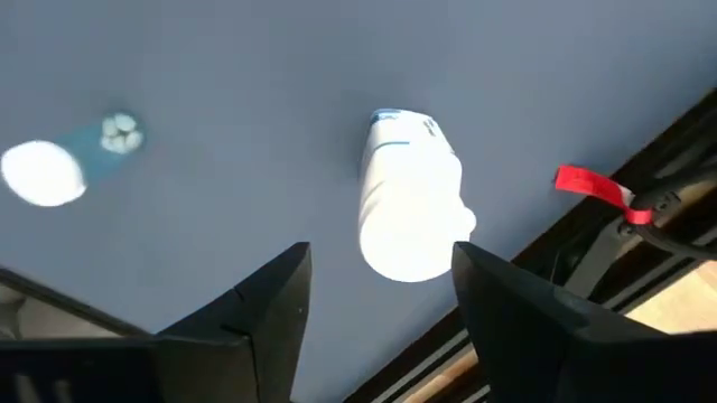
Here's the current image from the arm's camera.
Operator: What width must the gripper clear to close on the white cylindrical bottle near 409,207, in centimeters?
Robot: 3.7 centimeters
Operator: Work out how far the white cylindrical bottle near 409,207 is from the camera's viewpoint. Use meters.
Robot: 0.128 meters
